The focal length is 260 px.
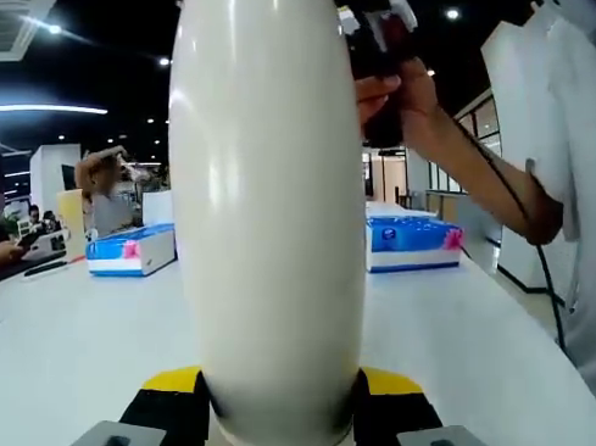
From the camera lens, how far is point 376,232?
0.944ft

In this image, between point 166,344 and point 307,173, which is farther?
point 166,344

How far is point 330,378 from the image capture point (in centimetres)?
7.0

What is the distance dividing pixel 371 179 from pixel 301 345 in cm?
515.8

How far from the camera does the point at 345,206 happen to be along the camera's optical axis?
0.069 meters

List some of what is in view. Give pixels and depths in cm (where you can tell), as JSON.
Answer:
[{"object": "white table", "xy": [61, 350]}, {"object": "blue box", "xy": [129, 249], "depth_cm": 31.5}, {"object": "water cup", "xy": [268, 191]}]

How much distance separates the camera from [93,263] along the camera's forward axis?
0.326 metres

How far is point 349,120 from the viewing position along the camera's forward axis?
69 millimetres

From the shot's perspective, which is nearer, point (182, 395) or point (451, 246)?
point (182, 395)

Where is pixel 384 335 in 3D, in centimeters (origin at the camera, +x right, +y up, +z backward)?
(6.2, -7.8, -16.2)

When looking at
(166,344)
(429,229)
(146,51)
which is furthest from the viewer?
(146,51)

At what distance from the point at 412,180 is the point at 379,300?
5.358 m

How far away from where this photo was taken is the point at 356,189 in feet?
0.237

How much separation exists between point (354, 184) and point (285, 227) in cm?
2.4

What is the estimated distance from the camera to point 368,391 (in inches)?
2.97

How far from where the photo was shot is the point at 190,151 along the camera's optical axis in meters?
0.065

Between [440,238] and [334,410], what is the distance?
0.277m

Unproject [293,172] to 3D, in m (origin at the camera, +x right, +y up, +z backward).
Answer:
(-0.001, 0.012, -0.061)
